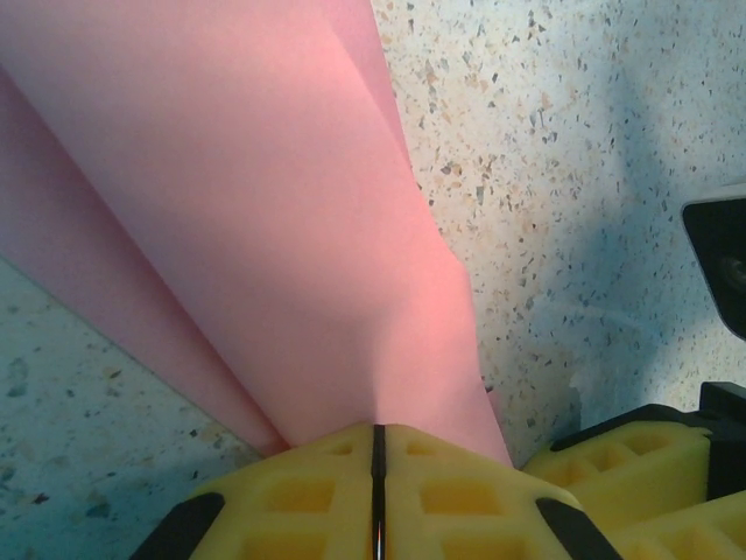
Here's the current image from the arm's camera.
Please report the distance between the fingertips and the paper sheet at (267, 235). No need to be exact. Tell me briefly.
The paper sheet is 5 centimetres away.
